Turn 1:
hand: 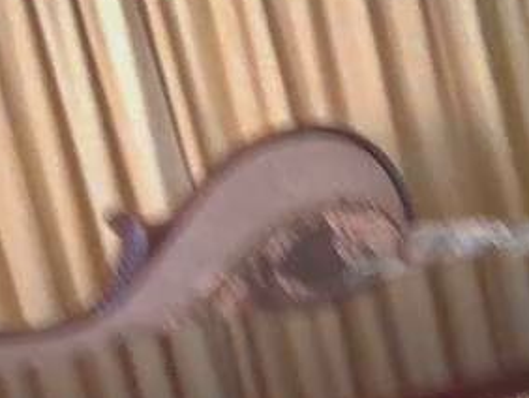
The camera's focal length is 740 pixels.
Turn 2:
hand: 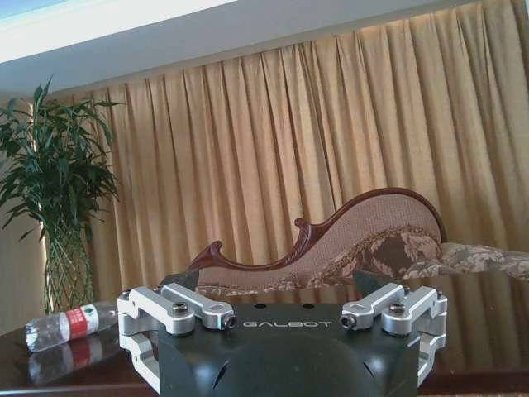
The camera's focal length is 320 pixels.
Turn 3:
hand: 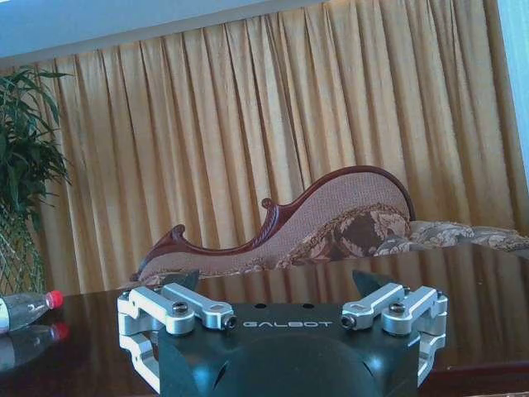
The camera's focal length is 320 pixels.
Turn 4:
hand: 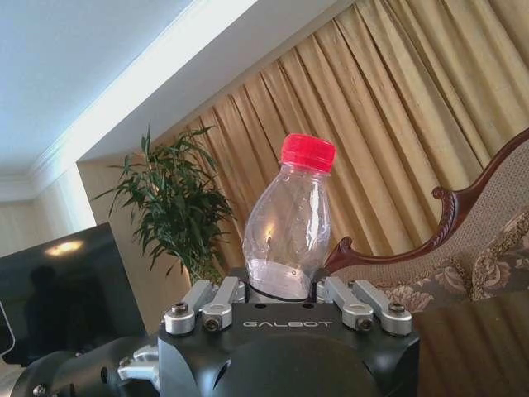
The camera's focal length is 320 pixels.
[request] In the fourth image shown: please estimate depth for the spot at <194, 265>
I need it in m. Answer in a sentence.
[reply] The spot at <194, 265> is at a depth of 2.25 m.
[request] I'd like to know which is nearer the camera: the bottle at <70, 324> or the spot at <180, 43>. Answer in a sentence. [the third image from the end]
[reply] Between the spot at <180, 43> and the bottle at <70, 324>, the nearer to the camera turns out to be the bottle at <70, 324>.
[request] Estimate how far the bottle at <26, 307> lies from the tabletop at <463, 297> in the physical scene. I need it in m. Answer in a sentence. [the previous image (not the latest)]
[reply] From the tabletop at <463, 297> to the bottle at <26, 307> it is 0.70 m.
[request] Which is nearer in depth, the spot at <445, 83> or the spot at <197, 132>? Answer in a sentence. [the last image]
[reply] Of the spot at <445, 83> and the spot at <197, 132>, the shallower in depth is the spot at <445, 83>.
